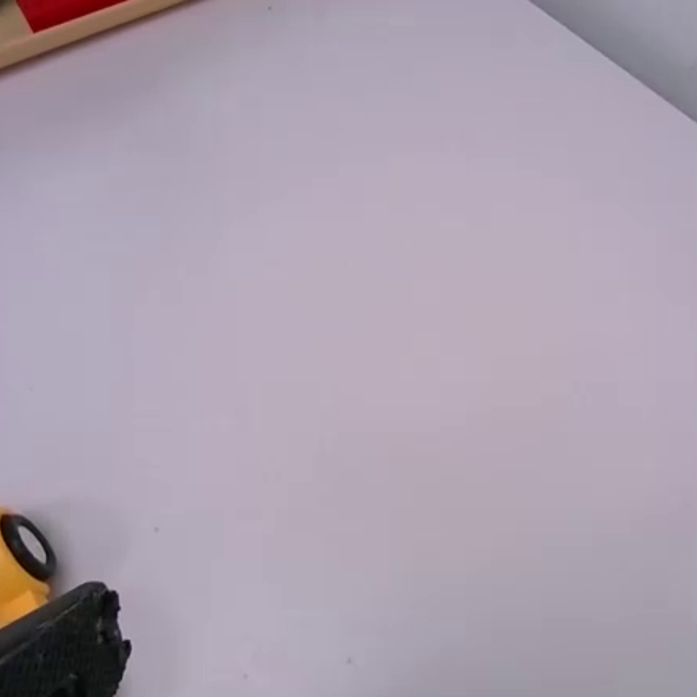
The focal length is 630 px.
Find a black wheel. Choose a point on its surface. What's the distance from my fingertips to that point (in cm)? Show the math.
Where the fingertips would meet: at (420, 616), depth ≈ 9.5 cm
Black wheel: at (27, 543), depth ≈ 22.6 cm
Ahead = object depth − fingertip depth = 22.6 − 9.5 = 13.1 cm
Right of the fingertips ≈ -14.3 cm
Down from the fingertips ≈ 2.2 cm
Total distance = √(ahead² + right² + down²) = √(13.1² + (-14.3)² + 2.2²) = 19.5 cm
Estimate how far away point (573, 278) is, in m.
0.297
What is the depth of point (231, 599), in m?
0.228
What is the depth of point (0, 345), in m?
0.282
